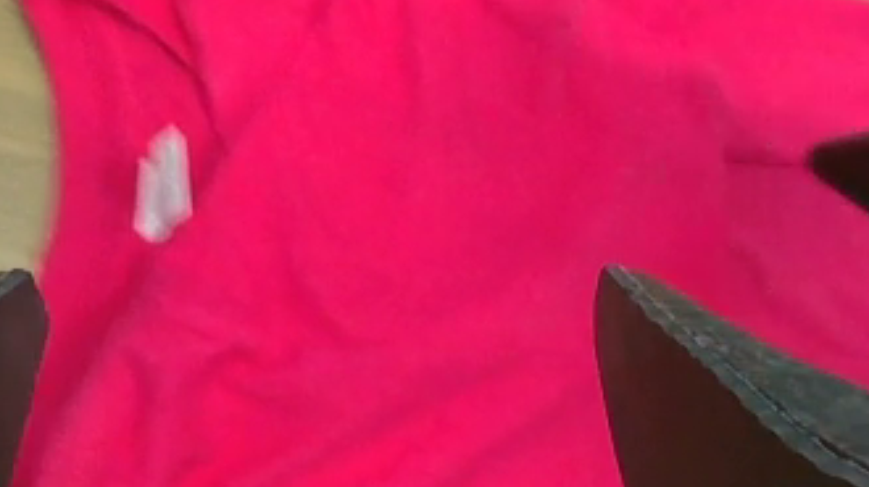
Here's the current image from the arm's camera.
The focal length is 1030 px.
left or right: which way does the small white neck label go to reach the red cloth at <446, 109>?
Right.
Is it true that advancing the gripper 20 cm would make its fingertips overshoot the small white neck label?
Yep.
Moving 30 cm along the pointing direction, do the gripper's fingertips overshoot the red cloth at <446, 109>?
Yep.
